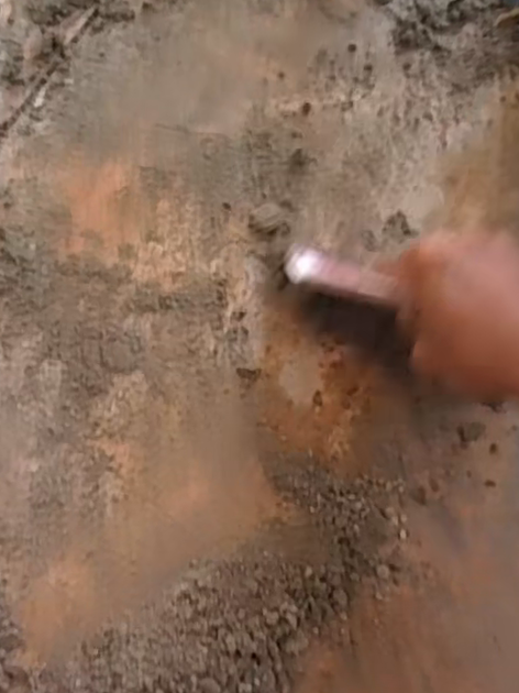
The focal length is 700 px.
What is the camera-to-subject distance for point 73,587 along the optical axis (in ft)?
1.56

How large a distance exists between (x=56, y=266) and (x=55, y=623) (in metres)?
0.27

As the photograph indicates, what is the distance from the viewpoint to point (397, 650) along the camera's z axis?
49.0 cm

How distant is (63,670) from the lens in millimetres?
454

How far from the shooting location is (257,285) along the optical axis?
564 mm

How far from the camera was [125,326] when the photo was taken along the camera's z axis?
53.7 cm

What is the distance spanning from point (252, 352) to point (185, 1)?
1.007 ft

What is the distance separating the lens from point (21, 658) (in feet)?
1.49

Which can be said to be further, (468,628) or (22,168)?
(22,168)

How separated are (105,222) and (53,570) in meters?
0.27

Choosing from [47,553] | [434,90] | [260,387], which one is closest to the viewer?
[47,553]

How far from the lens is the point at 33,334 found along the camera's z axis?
0.53 metres

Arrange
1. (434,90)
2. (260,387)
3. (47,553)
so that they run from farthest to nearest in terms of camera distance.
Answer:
(434,90) → (260,387) → (47,553)

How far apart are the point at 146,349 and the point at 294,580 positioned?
0.20m

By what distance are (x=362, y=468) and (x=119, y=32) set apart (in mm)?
407

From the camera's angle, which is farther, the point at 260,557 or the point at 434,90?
the point at 434,90

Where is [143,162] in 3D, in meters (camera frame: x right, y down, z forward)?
(-0.094, -0.144, 0.581)

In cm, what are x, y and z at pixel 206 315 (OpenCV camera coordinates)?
(-4.2, -2.2, 55.2)

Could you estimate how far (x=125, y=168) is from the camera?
578mm

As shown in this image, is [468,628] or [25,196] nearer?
[468,628]

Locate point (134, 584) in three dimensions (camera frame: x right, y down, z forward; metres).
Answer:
(-0.089, 0.171, 0.481)

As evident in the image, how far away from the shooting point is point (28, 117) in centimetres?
58.0

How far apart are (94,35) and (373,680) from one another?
1.808 ft
